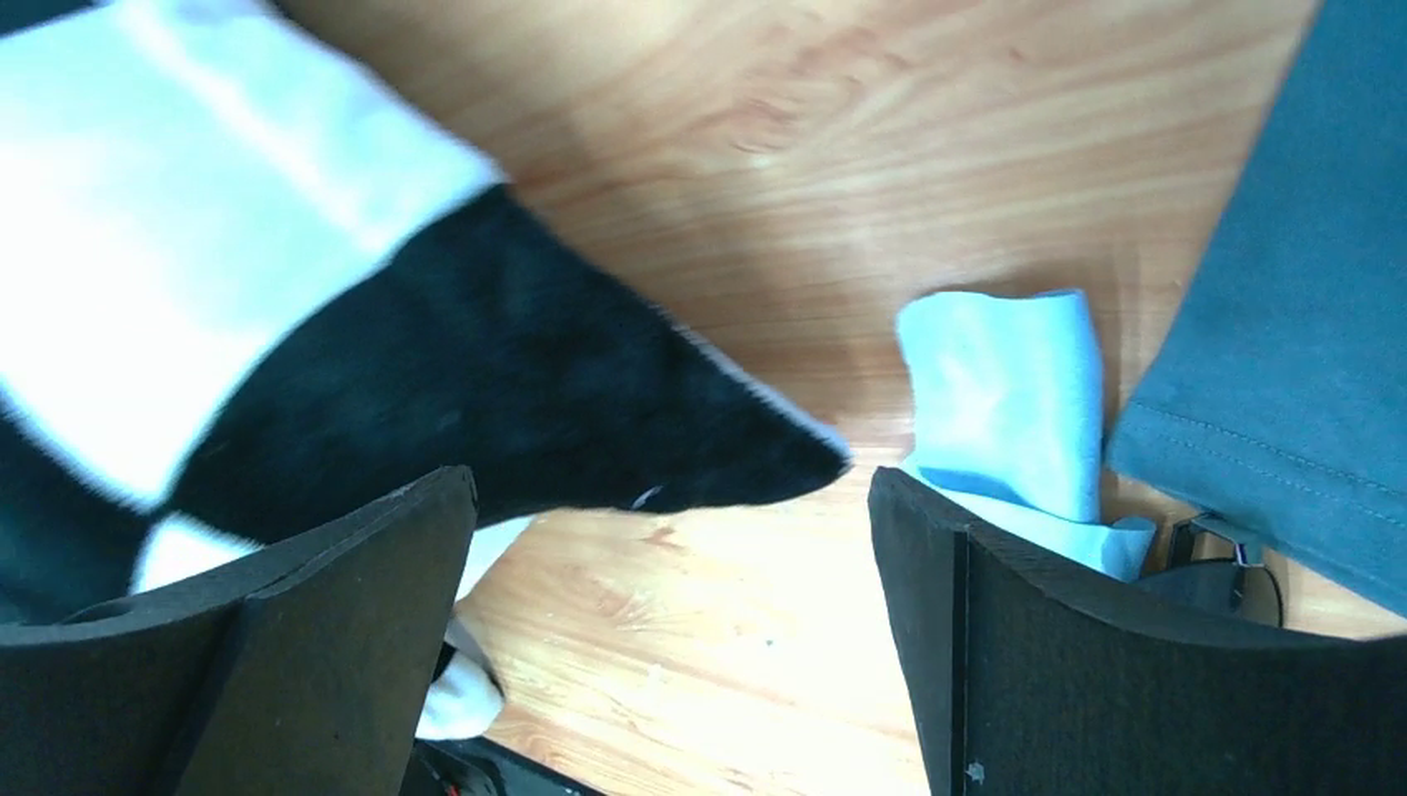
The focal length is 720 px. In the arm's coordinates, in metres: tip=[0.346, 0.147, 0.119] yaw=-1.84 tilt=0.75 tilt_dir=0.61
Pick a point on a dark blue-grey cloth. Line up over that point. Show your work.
Dark blue-grey cloth: at (1263, 422)
Where the gripper would land: (871, 347)
Gap right in the picture: about 0.101 m
Gap up in the picture: about 0.004 m
Picture right, in the arm's axes = (cos(yaw), sin(yaw)) = (cos(-1.84), sin(-1.84)) = (-0.266, -0.964)
Picture up, in the arm's axes = (-sin(yaw), cos(yaw)) = (0.964, -0.266)
Move = gap right * picture right + gap up * picture up = 0.101 * (-0.266, -0.964) + 0.004 * (0.964, -0.266) = (-0.023, -0.098) m
Goal = tip + move = (0.346, 0.147) + (-0.023, -0.098) = (0.323, 0.049) m
Distance to move = sqrt((-0.023)^2 + (-0.098)^2) = 0.101 m
Lined up before the move (within 0.02 m)? 0.101 >= 0.02, so no
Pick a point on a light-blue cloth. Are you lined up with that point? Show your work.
Light-blue cloth: at (1004, 364)
Where the gripper would land: (871, 347)
Gap right in the picture: about 0.042 m
Gap up in the picture: about 0.007 m (as if seen from straight overhead; perspective puts the point's pixel below the landing spot)
Picture right, in the arm's axes = (cos(yaw), sin(yaw)) = (cos(-1.84), sin(-1.84)) = (-0.266, -0.964)
Picture up, in the arm's axes = (-sin(yaw), cos(yaw)) = (0.964, -0.266)
Move = gap right * picture right + gap up * picture up = 0.042 * (-0.266, -0.964) + 0.007 * (0.964, -0.266) = (-0.004, -0.042) m
Goal = tip + move = (0.346, 0.147) + (-0.004, -0.042) = (0.342, 0.105) m
Distance to move = sqrt((-0.004)^2 + (-0.042)^2) = 0.042 m
Lined up (within 0.02 m)? 0.042 >= 0.02, so no
